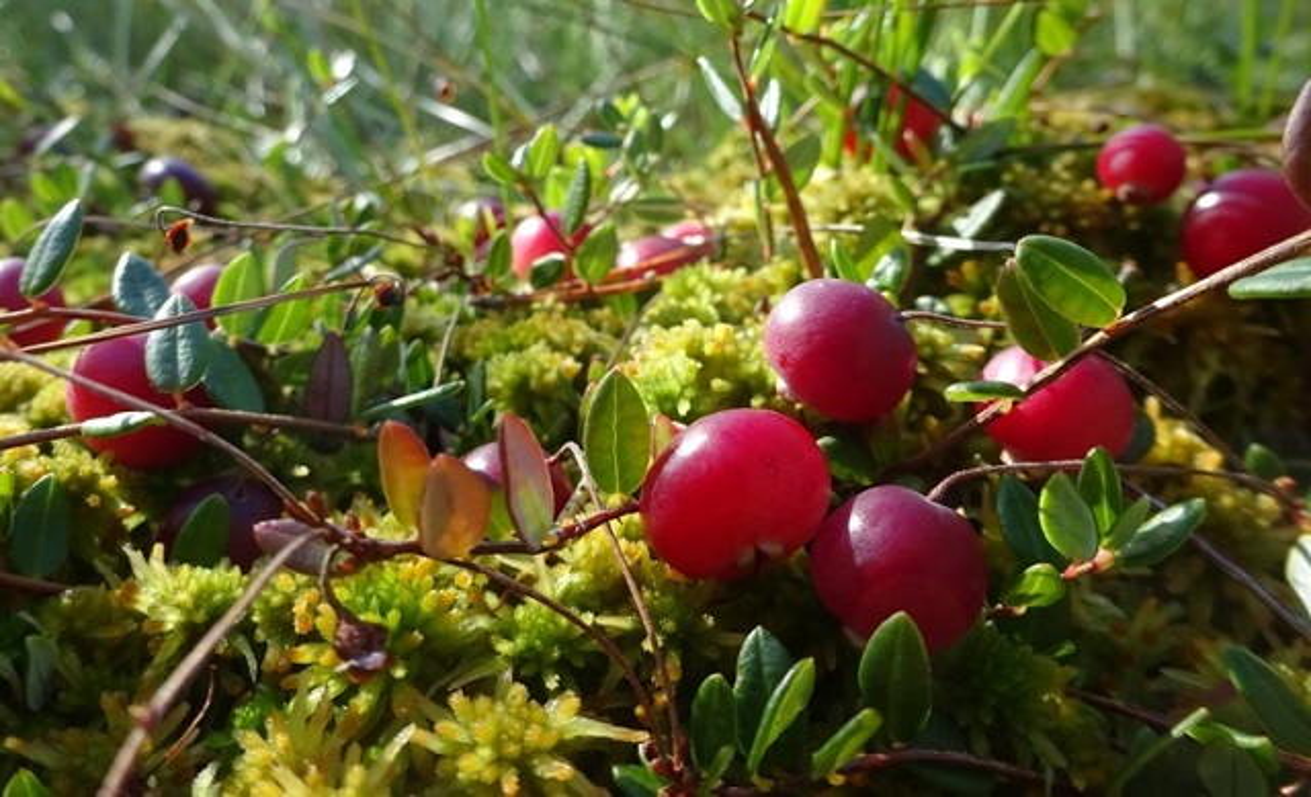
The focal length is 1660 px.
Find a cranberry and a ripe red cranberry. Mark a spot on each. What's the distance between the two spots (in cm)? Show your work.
Cranberry: pixel (900, 566), depth ≈ 10.8 cm
Ripe red cranberry: pixel (734, 494), depth ≈ 10.8 cm
Gap across the image ≈ 1.2 cm
Depth gap = 10.8 - 10.8 = 0.0 cm
Total distance = √(gap across the image² + depth gap²) = √(1.2² + 0.0²) = 1.2 cm
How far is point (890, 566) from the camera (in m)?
0.108
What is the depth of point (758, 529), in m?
0.109
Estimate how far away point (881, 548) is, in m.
0.109
